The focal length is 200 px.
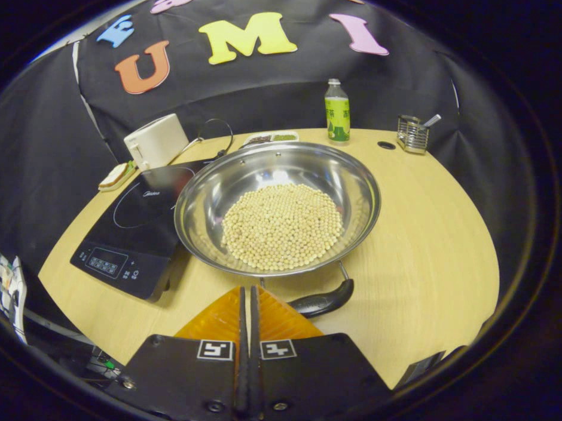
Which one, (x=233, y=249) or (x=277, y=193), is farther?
(x=277, y=193)

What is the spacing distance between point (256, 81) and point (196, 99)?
264 millimetres

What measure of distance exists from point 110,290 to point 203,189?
0.284m

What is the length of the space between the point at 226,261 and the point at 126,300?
0.670 ft

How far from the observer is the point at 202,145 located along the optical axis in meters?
0.632

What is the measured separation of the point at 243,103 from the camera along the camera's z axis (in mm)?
653

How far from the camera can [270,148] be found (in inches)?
13.45

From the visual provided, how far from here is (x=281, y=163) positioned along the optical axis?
1.157ft

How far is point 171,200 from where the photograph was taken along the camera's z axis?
12.26 inches

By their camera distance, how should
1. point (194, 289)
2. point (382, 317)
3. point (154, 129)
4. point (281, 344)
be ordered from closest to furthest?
1. point (281, 344)
2. point (382, 317)
3. point (194, 289)
4. point (154, 129)

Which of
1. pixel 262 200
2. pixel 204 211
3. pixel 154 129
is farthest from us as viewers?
pixel 154 129

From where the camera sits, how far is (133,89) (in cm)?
50.4

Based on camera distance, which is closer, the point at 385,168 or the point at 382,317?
the point at 382,317

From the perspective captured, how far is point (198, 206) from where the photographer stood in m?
0.288

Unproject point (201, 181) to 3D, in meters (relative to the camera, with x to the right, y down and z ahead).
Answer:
(-0.135, -0.057, 0.306)

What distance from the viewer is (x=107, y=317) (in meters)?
0.170

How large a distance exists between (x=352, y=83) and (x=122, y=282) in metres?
0.934

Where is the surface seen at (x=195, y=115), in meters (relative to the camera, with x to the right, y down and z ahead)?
(-0.346, -0.475, 0.674)

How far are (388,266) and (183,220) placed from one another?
11.82 inches

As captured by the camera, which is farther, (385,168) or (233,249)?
(385,168)

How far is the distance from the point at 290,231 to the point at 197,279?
161 millimetres

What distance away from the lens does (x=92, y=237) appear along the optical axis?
0.244m

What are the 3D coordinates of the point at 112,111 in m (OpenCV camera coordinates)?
(-0.807, -0.595, 0.548)
